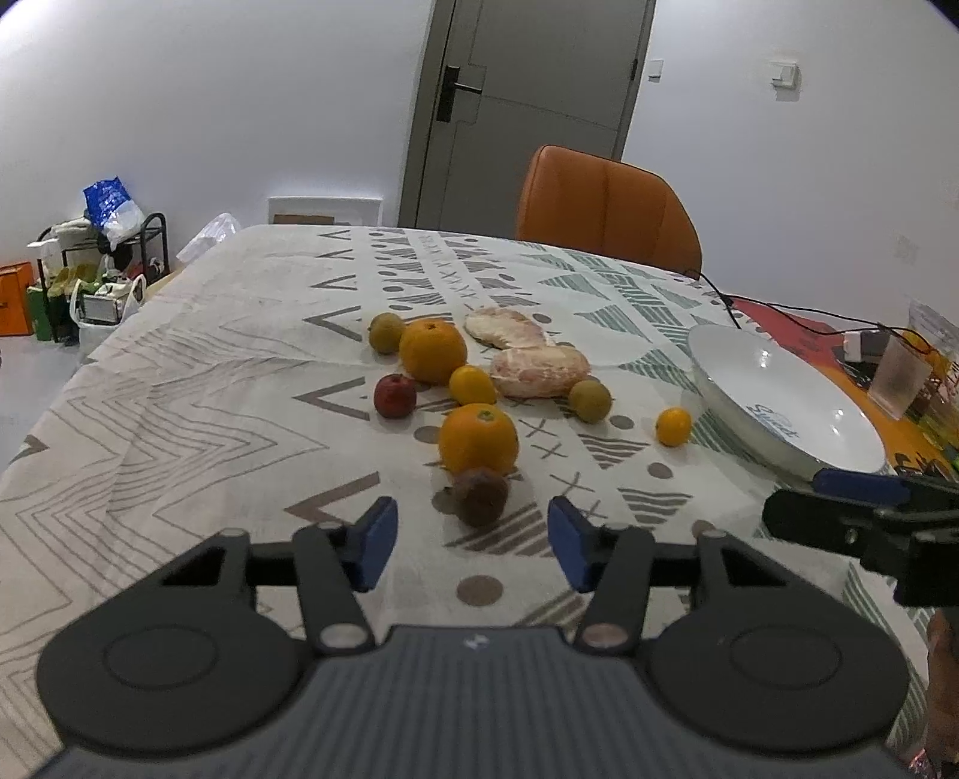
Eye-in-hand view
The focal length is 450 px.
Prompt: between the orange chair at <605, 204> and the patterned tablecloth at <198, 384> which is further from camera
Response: It would be the orange chair.

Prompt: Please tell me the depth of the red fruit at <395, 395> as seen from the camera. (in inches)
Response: It's about 9.2 in away.

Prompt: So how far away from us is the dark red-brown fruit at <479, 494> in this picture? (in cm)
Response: It's roughly 18.1 cm from the lens.

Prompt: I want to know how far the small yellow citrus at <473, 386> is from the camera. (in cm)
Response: That's 25.0 cm.

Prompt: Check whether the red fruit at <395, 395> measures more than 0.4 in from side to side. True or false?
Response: true

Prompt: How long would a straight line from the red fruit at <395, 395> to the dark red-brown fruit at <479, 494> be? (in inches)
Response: It's about 3.1 in.

